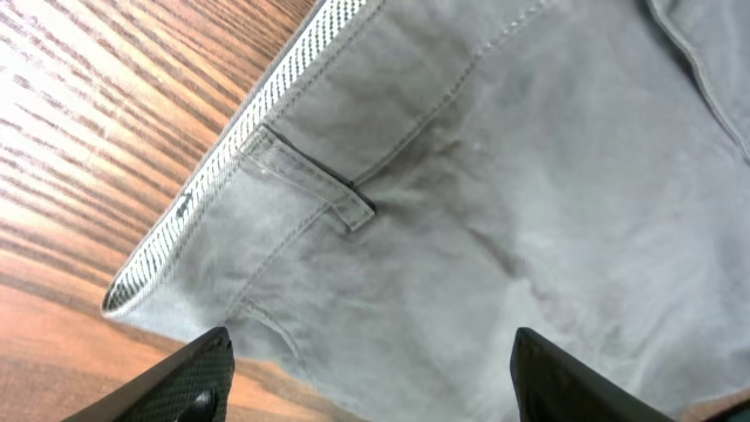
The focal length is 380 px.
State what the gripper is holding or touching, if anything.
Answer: The gripper's fingers are open and don't appear to be holding anything.
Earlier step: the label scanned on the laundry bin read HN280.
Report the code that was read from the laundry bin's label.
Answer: HN280
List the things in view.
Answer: grey garment, wooden surface, two dark gripper fingers
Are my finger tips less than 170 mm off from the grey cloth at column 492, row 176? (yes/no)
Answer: Yes
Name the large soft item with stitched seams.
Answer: a grey garment, possibly shorts or trousers
